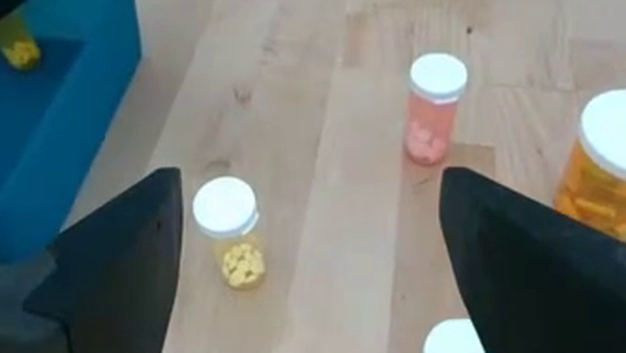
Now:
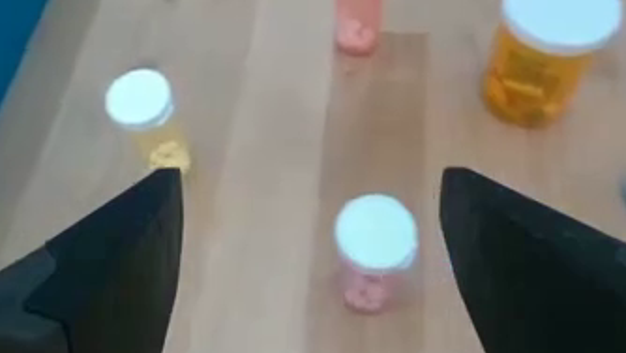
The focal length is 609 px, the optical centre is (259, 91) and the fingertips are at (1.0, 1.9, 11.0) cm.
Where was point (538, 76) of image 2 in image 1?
[610, 195]
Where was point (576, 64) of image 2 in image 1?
out of view
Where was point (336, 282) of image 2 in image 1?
out of view
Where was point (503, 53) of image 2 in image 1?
[576, 173]
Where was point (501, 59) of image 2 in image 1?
[574, 178]
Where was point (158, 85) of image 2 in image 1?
[244, 194]
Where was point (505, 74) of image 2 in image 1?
[577, 192]
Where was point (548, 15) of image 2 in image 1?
out of view
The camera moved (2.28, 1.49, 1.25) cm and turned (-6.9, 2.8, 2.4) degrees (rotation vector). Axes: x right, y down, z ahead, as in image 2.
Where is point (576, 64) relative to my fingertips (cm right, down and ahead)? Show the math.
Same point in image 1: out of view, so can't triangulate
Depth: about 24.5 cm
Right of the camera = (x - centre x) * depth / focal length = (576 - 259) * 24.5 / 609 = 12.8 cm
Down from the camera = (y - centre y) * depth / focal length = (64 - 91) * 24.5 / 609 = -1.1 cm
Offset = (right, down, depth) - fingertips = (12.8, -1.1, 24.5) - (1.0, 1.9, 11.0) = (11.8, -3.0, 13.5) cm
Between the fingers? no
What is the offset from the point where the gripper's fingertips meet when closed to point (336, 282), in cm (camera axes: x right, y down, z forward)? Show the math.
Same point in image 1: out of view, so can't triangulate
Depth: about 25.4 cm
Right of the camera = (x - centre x) * depth / focal length = (336 - 259) * 25.4 / 609 = 3.2 cm
Down from the camera = (y - centre y) * depth / focal length = (282 - 91) * 25.4 / 609 = 8.0 cm
Offset = (right, down, depth) - fingertips = (3.2, 8.0, 25.4) - (1.0, 1.9, 11.0) = (2.2, 6.1, 14.4) cm
Between the fingers? no
